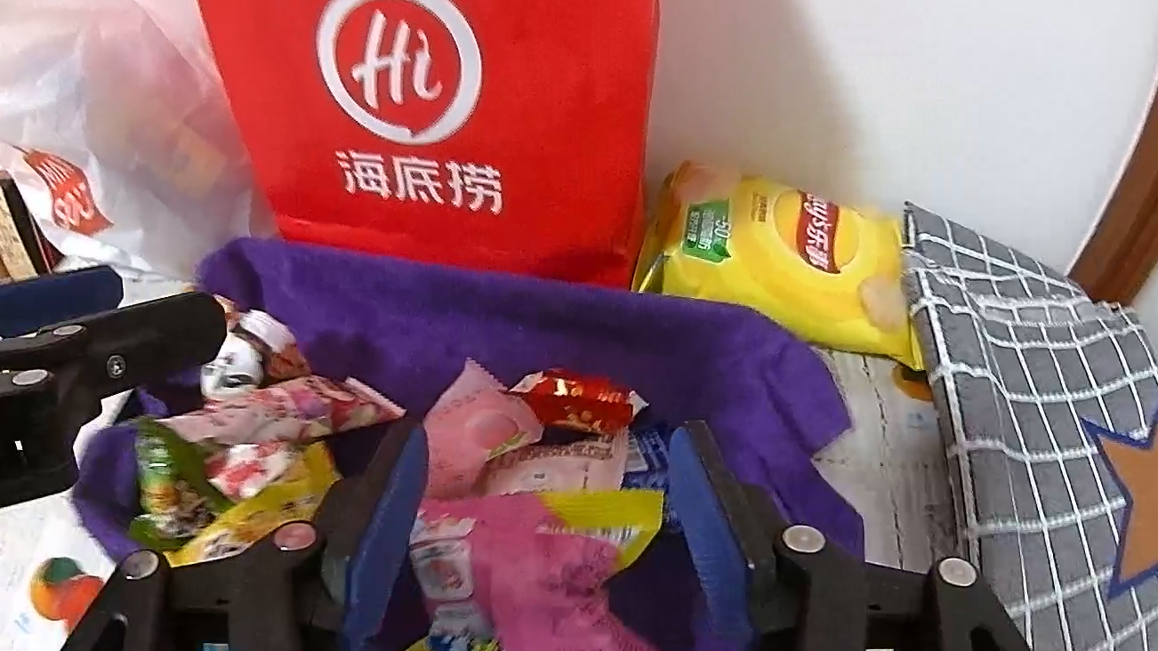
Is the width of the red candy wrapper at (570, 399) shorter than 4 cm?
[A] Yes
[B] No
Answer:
[A]
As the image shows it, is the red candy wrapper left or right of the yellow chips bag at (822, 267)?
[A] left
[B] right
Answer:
[A]
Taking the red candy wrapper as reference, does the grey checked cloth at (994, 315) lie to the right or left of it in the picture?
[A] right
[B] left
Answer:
[A]
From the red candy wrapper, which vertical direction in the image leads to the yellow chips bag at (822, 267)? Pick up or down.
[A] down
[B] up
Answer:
[B]
